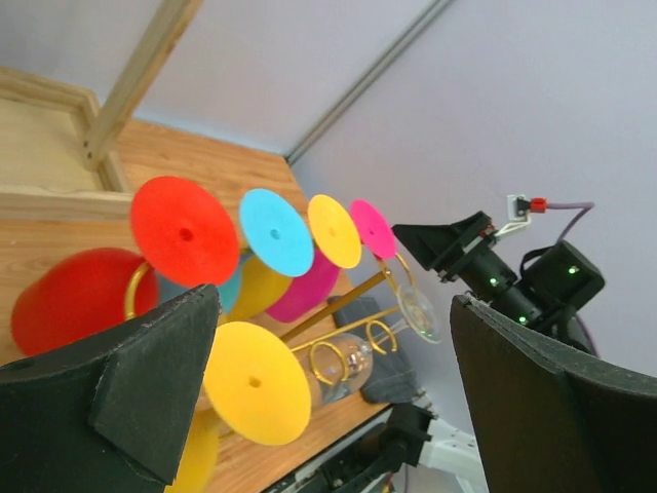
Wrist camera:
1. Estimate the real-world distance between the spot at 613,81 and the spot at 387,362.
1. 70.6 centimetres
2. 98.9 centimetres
1
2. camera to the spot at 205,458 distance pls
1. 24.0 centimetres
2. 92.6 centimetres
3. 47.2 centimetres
1
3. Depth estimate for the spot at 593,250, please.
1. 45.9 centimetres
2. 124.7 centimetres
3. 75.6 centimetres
3
